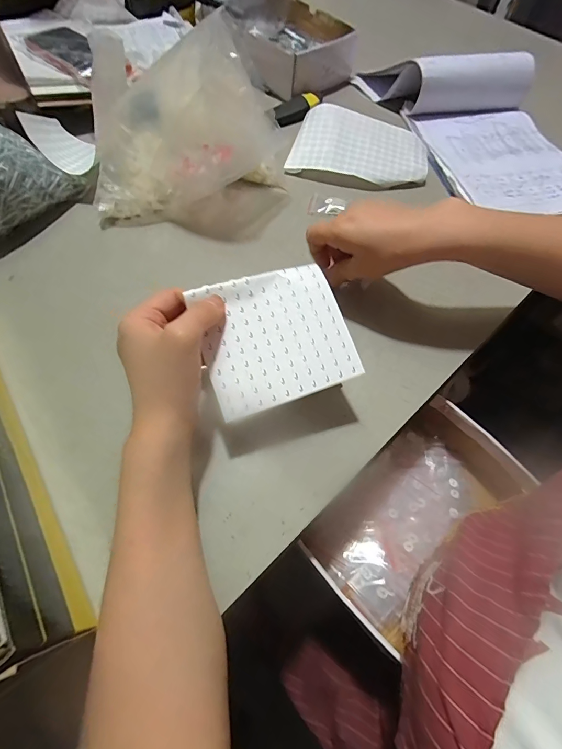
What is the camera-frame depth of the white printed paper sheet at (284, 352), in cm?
30.6
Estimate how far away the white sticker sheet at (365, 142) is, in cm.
52.1
